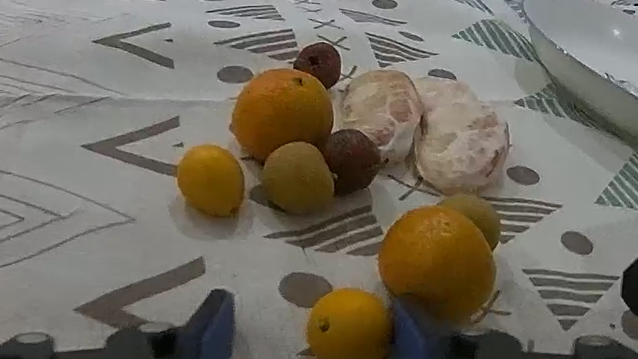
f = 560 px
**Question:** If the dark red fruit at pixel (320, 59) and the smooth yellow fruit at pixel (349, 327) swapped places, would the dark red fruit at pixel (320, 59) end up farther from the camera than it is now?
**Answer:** no

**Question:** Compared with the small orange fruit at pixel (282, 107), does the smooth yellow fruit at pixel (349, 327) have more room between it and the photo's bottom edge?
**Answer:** no

